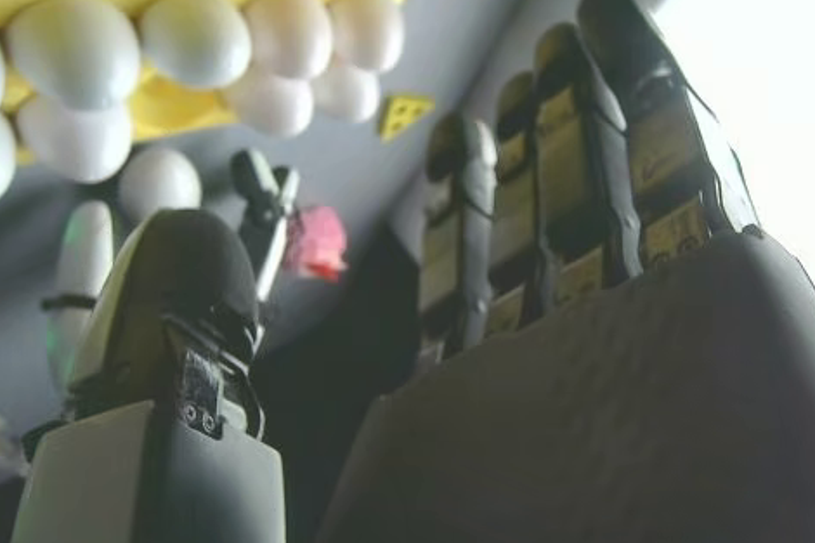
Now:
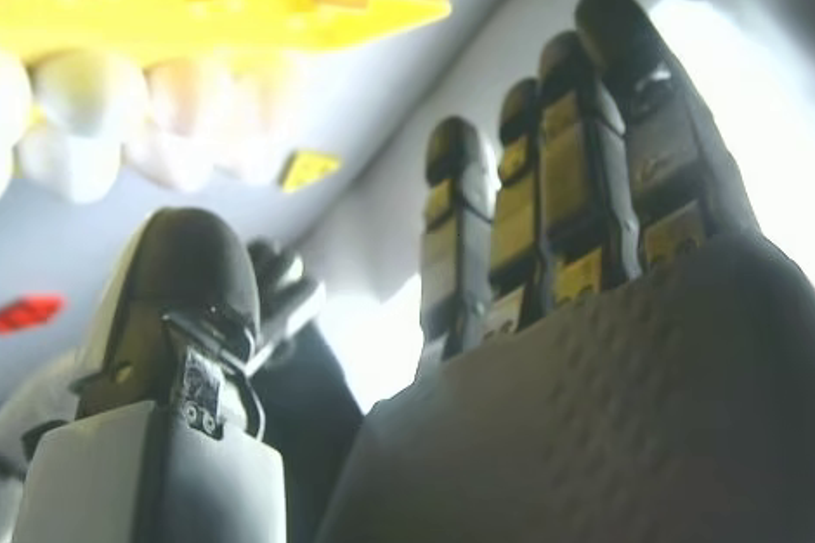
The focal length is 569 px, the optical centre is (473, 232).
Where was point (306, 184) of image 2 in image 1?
[402, 130]
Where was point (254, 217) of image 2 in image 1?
[355, 167]
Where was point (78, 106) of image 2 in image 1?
[185, 55]
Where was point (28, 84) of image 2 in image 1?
[134, 35]
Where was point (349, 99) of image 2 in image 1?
[436, 28]
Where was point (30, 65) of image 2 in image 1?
[132, 13]
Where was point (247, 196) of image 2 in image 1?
[348, 149]
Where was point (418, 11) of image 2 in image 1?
out of view
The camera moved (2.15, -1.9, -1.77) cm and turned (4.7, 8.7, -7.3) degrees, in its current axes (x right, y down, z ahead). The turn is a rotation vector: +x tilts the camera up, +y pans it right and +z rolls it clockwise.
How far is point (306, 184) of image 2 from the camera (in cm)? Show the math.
Same point in image 1: (402, 130)
Lens distortion: small
Without the rotation = (402, 130) rotated by (-4.7, -8.7, 7.3) degrees = (324, 161)
Shift in y = 161 - 184 = -23 px
Pixels from centre = 161 - 232 = -71 px
Depth = (focal length · move down - pixels from centre · move ahead) / shift = (569 · (-1.9) - (-71) · (-1.77)) / (-23) = (-1081.1 - 125.67) / (-23) = -1206.77 / (-23) = 52.5 cm
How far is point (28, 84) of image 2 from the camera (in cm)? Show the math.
Same point in image 1: (134, 35)
Lens distortion: small
Without the rotation = (134, 35) rotated by (-4.7, -8.7, 7.3) degrees = (46, 18)
Shift in y = 18 - 84 = -66 px
Pixels from centre = 18 - 232 = -214 px
Depth = (focal length · move down - pixels from centre · move ahead) / shift = (569 · (-1.9) - (-214) · (-1.77)) / (-66) = (-1081.1 - 378.78) / (-66) = -1459.88 / (-66) = 22.1 cm
